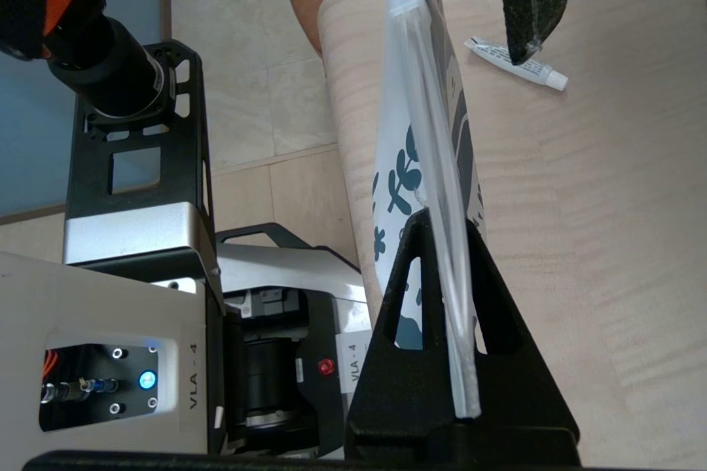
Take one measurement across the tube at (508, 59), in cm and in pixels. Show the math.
True span ≈ 7.8 cm
Edges: (465, 41), (566, 85)
Span in pixels = √((566 - 465)² + (85 - 41)²) = 110 px
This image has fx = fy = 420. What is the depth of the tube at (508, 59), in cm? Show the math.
Distance from the camera = focal length · true span / span in pixels = 420 · 7.8 / 110 = 29.8 cm
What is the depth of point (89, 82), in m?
0.440
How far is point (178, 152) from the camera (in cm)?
49.8
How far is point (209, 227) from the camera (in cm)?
50.0
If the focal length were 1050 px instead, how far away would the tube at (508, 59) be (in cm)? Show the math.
Distance from the camera = focal length · true span / span in pixels = 1050 · 7.8 / 110 = 74.5 cm
